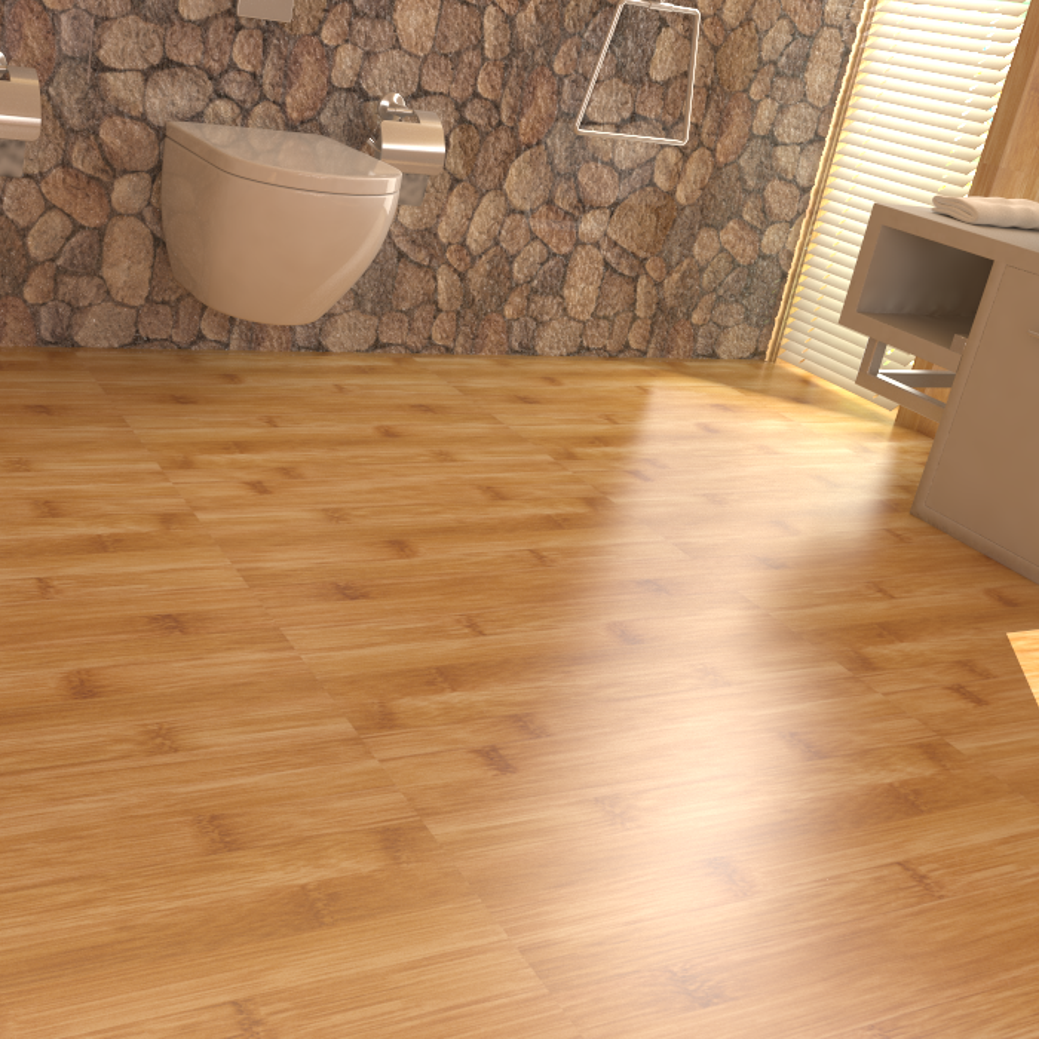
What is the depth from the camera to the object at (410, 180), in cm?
289.3
